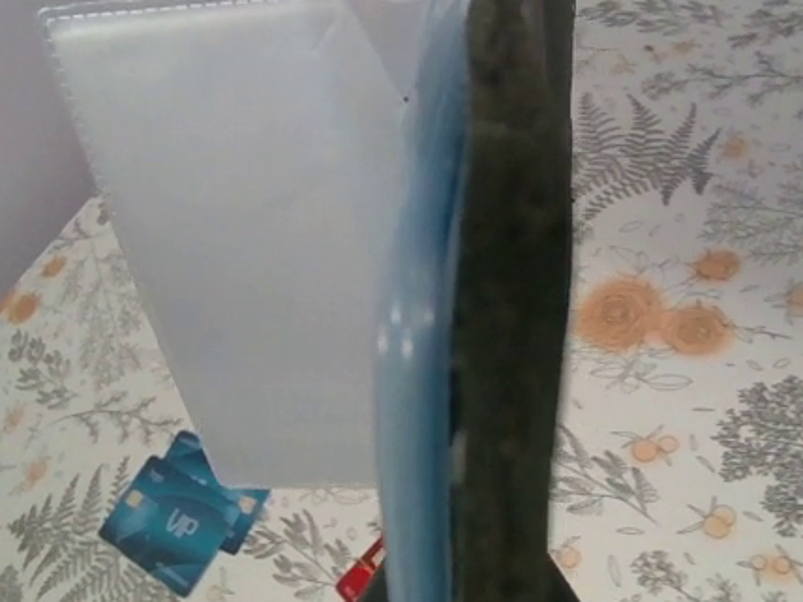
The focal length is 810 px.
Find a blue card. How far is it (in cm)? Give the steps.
Location: (167, 524)
Edges: (142, 566), (196, 485)
Size in pixels = sqrt((196 - 142)^2 + (566 - 485)^2) = 97 px
Physical size: about 5.2 cm
Depth = focal length * physical size / size in pixels = 810 * 5.2 / 97 = 43.4 cm
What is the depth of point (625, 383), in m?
0.399
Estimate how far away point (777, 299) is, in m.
0.394
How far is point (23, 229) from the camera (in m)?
0.672
